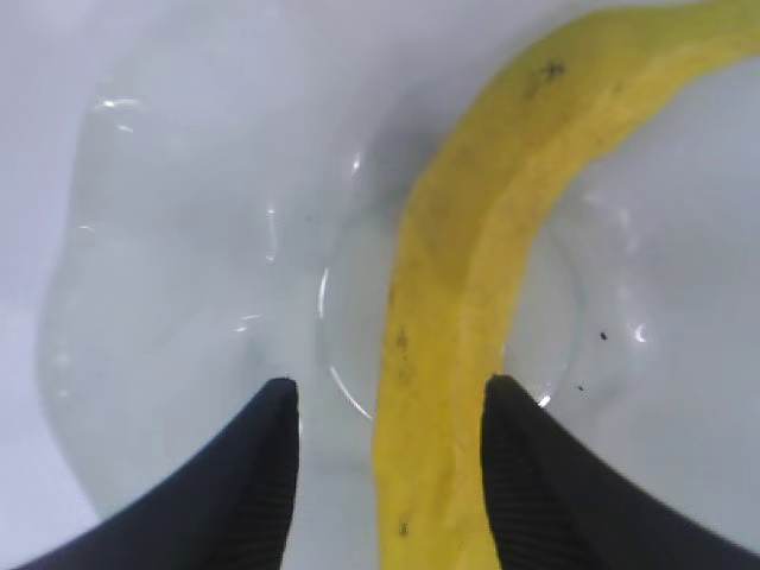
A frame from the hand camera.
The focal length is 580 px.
Counting only the direction the gripper points, the banana near (475, 273) is ahead of the jaw tips by 4.5 cm.
The forward offset of the pale-green plate near (179, 238) from the gripper's fingertips along the approach axis is 5.6 cm.
Relative to the end effector, the banana near (475, 273) falls on the right.
The in-plane displacement between the gripper axis and the pale-green plate near (179, 238) amounts to 5.9 cm to the left and 2.1 cm up.
In the wrist view, the vertical jog that puts the tool tip in line with the banana near (475, 273) is 1.5 cm up.
